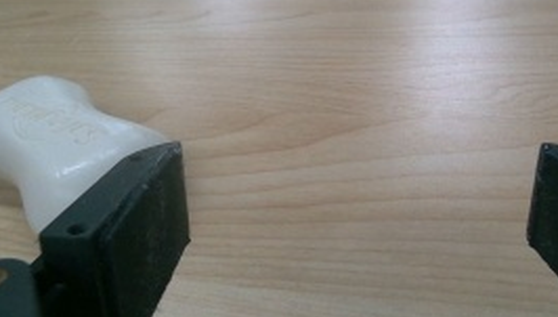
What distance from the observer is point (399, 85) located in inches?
7.96

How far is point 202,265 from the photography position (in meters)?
0.150

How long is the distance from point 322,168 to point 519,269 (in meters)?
0.075

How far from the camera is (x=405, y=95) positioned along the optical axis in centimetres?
19.6

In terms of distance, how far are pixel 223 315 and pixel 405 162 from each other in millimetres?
83

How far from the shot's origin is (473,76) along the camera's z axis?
0.198 meters

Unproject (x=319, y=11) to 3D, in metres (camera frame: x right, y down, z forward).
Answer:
(0.025, -0.087, 0.267)

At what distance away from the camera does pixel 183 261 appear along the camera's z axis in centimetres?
15.2

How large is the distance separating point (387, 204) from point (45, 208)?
0.109 meters

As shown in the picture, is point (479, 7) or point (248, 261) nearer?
point (248, 261)

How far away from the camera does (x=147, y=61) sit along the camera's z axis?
0.253m

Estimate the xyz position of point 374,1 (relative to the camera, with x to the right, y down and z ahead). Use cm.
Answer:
(5.7, -9.4, 26.6)

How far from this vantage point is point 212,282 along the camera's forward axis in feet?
0.474

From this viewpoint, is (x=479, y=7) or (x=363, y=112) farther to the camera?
(x=479, y=7)

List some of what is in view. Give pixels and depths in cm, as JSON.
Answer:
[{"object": "white soap-like bar", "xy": [53, 145], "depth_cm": 16.0}, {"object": "counter", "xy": [351, 51], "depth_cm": 22.9}]

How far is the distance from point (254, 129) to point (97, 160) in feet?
0.218

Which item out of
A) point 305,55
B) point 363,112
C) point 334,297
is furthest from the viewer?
point 305,55

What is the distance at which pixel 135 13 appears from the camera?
0.304 m
